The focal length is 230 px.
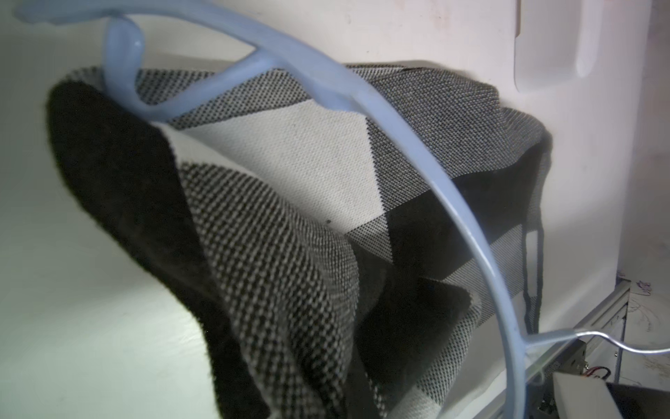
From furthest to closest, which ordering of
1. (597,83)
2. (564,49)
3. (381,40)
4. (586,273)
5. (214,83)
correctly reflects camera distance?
(586,273), (597,83), (564,49), (381,40), (214,83)

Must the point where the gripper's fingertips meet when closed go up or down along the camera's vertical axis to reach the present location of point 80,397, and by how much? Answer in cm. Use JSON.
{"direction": "down", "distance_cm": 3.0}

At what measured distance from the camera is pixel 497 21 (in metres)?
0.190

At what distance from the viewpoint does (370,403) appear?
0.062 m

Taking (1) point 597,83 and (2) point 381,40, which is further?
(1) point 597,83

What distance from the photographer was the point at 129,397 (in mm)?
114

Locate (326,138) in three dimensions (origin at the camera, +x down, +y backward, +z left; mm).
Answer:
(-35, -129, 2)

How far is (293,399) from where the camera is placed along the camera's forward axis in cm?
5.2

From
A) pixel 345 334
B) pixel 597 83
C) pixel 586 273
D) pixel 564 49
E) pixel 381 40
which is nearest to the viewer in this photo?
pixel 345 334

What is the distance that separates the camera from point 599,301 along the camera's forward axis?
409 millimetres

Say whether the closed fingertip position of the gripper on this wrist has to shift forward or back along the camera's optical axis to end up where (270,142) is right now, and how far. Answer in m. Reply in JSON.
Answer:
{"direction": "forward", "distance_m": 0.021}

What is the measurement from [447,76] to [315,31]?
0.091m

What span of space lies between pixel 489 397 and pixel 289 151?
14.04 inches

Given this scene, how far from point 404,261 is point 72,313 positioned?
0.576 ft

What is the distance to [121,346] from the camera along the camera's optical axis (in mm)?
110

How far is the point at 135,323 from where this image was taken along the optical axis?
0.363 feet

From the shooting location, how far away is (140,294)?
11.0 cm

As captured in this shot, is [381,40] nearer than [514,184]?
Yes

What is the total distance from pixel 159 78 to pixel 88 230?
67 mm

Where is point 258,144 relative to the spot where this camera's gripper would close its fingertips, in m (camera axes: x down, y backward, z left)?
(-0.079, -0.018, 0.035)

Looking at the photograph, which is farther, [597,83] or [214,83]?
[597,83]

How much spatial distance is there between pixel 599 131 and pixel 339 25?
0.390 meters

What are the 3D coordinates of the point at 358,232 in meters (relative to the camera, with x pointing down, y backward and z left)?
(0.015, -0.148, -0.017)

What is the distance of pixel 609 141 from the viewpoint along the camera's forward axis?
327 millimetres

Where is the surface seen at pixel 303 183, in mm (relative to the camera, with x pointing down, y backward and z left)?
(-12, -126, 15)

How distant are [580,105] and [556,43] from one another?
0.510 feet

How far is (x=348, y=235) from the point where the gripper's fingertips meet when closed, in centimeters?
6.1
